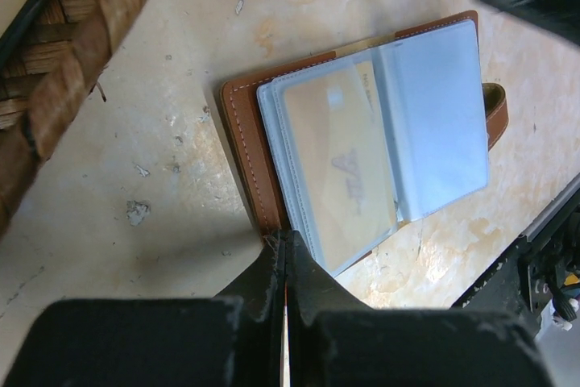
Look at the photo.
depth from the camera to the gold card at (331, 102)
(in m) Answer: Roughly 0.153 meters.
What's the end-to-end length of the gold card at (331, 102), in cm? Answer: 8.5 centimeters or so.
